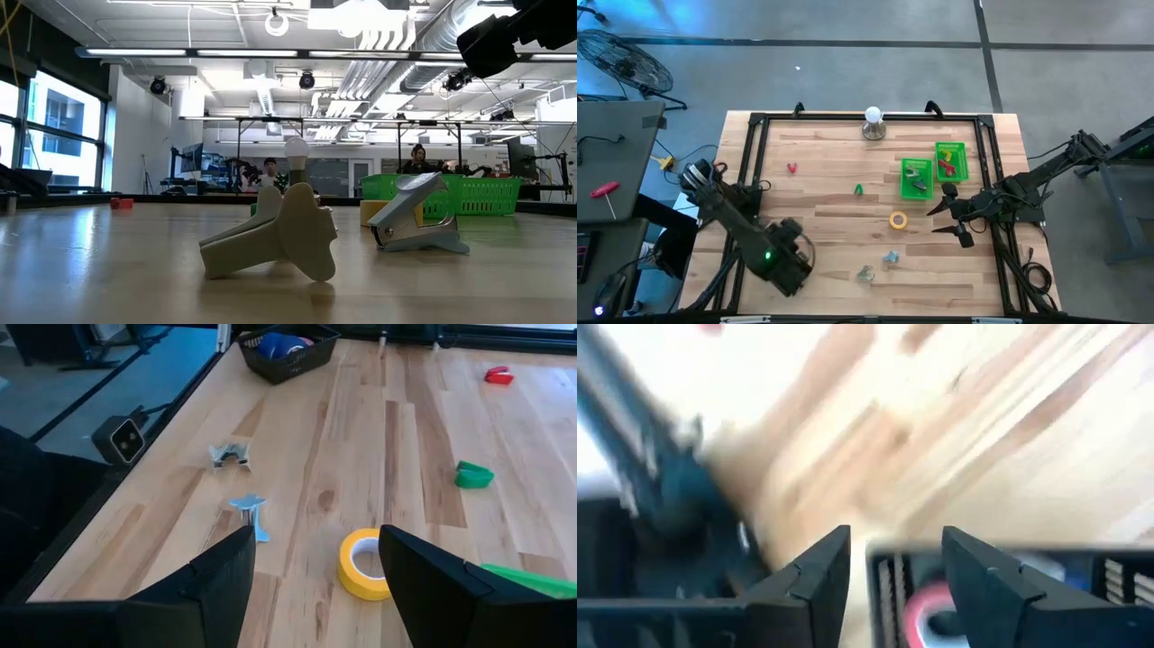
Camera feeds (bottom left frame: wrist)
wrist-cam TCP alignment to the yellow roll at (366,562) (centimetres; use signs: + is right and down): 6.0, 11.6
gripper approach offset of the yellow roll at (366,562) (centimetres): 14.7
